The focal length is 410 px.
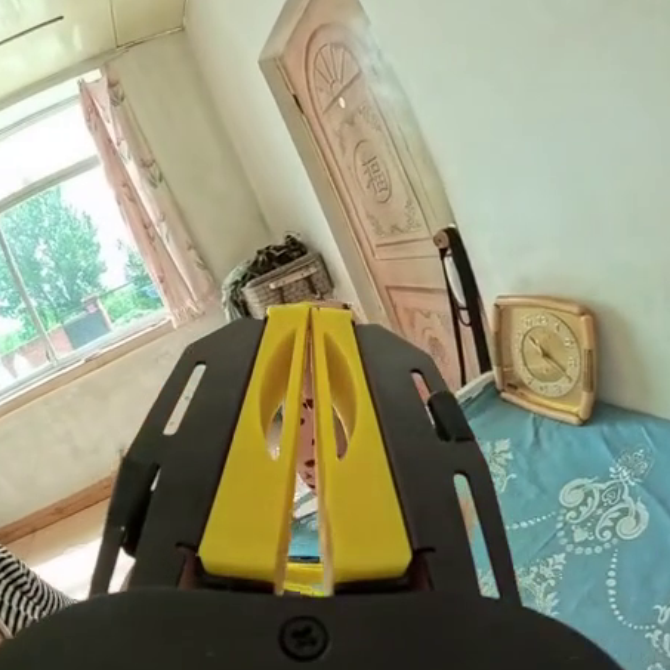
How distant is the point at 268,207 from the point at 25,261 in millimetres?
2016

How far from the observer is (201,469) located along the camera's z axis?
0.235 feet

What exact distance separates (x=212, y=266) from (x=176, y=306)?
403 mm

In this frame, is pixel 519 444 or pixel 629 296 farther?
pixel 519 444

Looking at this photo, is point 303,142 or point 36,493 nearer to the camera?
point 303,142

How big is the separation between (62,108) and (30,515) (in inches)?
133.84

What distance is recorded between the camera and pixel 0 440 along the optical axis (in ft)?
8.263

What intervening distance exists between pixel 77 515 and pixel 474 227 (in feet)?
11.566

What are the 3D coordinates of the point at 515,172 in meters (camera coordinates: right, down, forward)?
(0.512, -0.449, 1.053)

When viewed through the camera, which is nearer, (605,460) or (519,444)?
(605,460)

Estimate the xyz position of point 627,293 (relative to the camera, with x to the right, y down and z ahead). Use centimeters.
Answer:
(74.6, -9.8, 90.6)

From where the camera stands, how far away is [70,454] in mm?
2756

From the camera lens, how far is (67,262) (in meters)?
2.814

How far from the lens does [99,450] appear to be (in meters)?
2.846

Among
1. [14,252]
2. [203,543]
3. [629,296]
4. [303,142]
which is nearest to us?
[203,543]

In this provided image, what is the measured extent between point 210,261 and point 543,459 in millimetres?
2621

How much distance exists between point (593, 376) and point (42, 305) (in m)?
3.523

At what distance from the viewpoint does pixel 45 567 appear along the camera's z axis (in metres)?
2.256

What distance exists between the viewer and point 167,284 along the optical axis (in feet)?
9.300

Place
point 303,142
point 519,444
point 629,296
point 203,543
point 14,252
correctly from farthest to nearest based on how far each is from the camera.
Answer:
point 14,252 → point 303,142 → point 519,444 → point 629,296 → point 203,543

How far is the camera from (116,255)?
293.4cm

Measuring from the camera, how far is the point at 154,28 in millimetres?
2529

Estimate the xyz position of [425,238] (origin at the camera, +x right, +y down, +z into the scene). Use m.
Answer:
(0.385, -0.403, 1.704)
